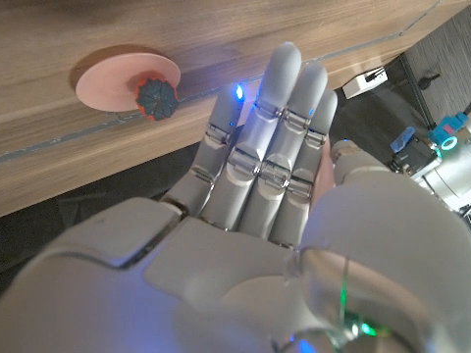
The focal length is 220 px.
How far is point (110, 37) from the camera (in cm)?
17.8
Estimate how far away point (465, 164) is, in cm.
18.3
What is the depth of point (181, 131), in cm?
45.8
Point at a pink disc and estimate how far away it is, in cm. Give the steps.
Pixel: (108, 82)
Edges: (83, 102), (168, 60)
Apparent size = sqrt((168 - 83)^2 + (102 - 60)^2) = 95 px
True size ≈ 9.5 cm
Distance = focal length * true size / apparent size = 220 * 9.5 / 95 = 22.0 cm
